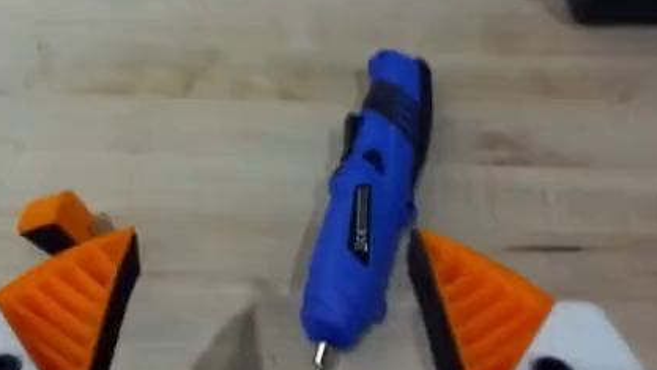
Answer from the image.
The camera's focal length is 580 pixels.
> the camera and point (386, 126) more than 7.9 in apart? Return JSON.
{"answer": true}
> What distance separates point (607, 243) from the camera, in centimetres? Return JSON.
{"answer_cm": 39.2}
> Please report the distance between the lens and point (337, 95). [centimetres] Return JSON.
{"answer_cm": 42.2}
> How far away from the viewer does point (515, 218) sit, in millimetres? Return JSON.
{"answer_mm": 395}
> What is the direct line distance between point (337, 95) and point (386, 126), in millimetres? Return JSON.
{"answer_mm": 65}
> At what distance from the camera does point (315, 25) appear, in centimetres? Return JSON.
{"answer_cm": 44.6}
